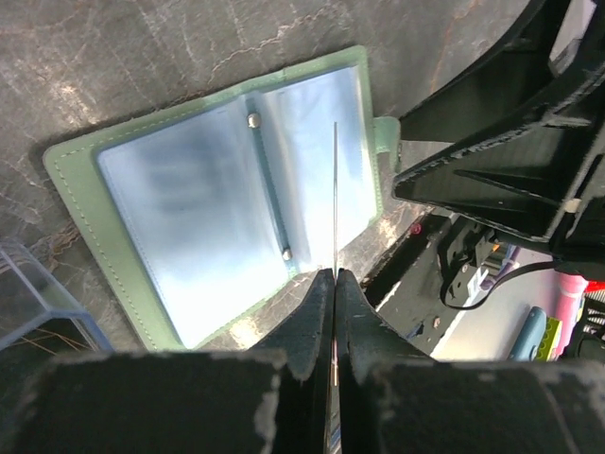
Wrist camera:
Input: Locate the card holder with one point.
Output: column 189, row 209
